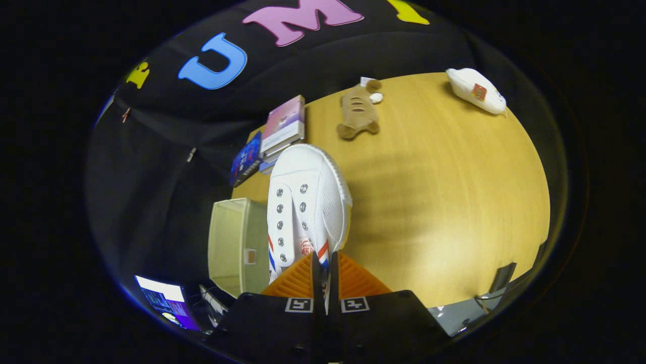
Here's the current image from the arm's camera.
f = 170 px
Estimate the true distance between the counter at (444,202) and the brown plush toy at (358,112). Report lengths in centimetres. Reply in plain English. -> About 33.7 cm apart.
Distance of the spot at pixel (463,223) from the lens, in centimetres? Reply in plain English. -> Approximately 24.1 cm.
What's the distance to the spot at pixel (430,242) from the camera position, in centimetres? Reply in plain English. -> The spot at pixel (430,242) sits about 26.6 cm away.
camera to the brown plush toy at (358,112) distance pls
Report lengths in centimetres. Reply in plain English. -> Estimated at 40.6 cm.
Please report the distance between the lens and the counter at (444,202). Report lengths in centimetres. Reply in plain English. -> Approximately 27.9 cm.
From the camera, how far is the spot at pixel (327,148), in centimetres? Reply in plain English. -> 49.5 cm from the camera.
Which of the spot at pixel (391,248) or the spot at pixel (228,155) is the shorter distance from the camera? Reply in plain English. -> Pretty sure it's the spot at pixel (391,248).
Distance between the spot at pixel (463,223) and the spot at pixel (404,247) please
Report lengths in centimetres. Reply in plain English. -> It's about 13.9 cm.
